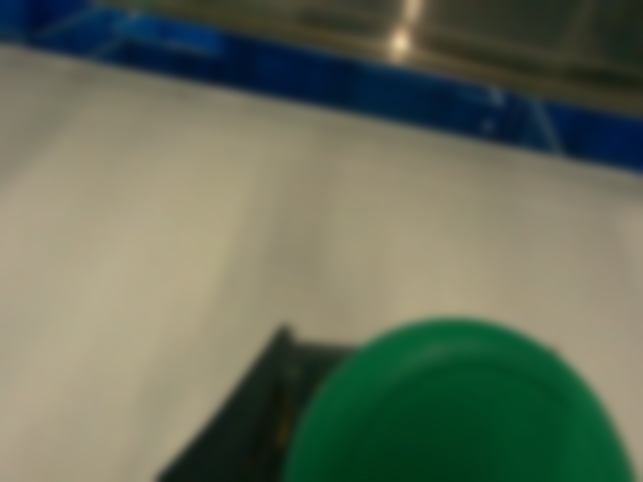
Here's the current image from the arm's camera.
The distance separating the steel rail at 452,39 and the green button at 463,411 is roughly 12.9in.
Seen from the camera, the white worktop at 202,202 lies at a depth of 12.5in.
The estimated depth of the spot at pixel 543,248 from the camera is 13.4in.
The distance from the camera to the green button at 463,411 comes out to 2.3in.
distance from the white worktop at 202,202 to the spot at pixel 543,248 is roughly 11.2in
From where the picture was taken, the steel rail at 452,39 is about 12.4in away.
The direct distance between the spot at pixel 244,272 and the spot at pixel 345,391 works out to 9.1in.
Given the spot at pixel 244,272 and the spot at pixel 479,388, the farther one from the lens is the spot at pixel 244,272.
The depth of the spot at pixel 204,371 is 9.4in.
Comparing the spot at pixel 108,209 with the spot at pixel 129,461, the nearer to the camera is the spot at pixel 129,461.
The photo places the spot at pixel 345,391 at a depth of 2.4in.
